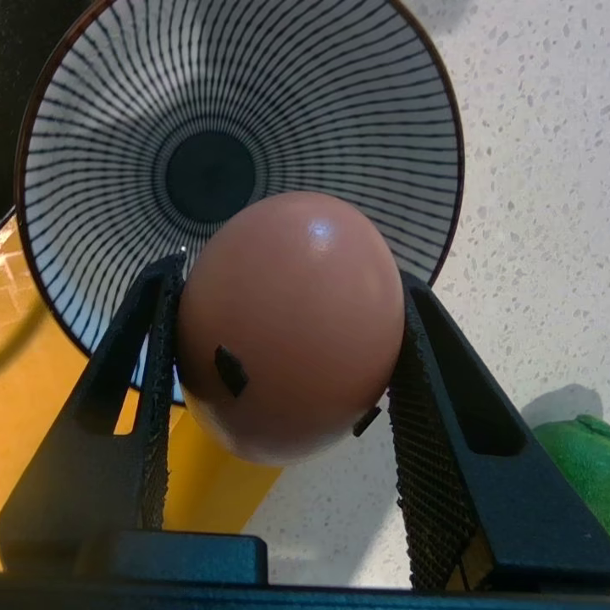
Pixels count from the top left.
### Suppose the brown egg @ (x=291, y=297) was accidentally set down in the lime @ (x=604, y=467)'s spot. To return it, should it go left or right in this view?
Left.

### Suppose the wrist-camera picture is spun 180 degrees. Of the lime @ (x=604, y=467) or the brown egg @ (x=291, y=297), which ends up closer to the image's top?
The lime.

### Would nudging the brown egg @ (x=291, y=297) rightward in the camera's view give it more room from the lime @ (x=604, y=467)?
No.

